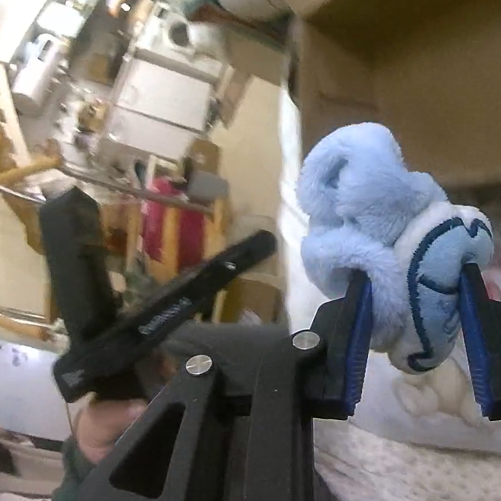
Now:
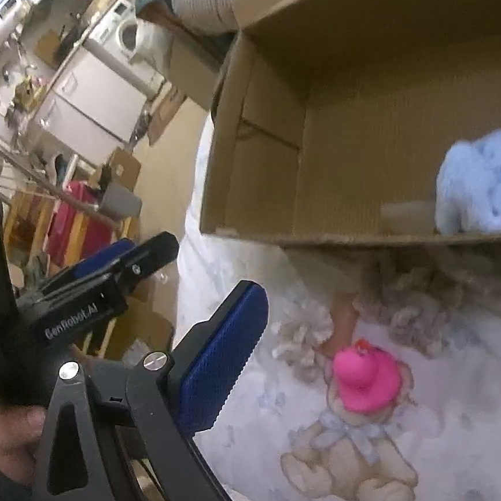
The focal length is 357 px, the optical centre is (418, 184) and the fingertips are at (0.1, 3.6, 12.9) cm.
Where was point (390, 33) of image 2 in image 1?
out of view
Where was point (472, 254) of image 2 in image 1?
out of view
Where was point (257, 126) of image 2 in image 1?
[334, 98]
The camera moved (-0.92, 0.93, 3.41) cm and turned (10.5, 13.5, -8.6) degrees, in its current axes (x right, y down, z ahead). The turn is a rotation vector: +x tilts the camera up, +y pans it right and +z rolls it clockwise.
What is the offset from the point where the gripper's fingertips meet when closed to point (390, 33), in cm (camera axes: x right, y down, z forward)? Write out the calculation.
Match in image 1: out of view, so can't triangulate
Depth by eye ~ 28.5 cm
Right of the camera ~ -2.3 cm
Down from the camera ~ -12.9 cm
From the fingertips = (right, down, depth) - fingertips = (-2.3, -12.9, 28.5) - (0.1, 3.6, 12.9) = (-2.4, -16.5, 15.6) cm
Would closing now pinch that exact spot? no
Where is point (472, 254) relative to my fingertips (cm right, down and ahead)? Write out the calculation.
Match in image 1: out of view, so can't triangulate
Depth by eye ~ 19.9 cm
Right of the camera = (x - centre x) * depth / focal length = (472 - 418) * 19.9 / 357 = 3.0 cm
Down from the camera = (y - centre y) * depth / focal length = (254 - 184) * 19.9 / 357 = 3.9 cm
From the fingertips = (right, down, depth) - fingertips = (3.0, 3.9, 19.9) - (0.1, 3.6, 12.9) = (2.9, 0.3, 7.0) cm
Would closing now pinch that exact spot? no
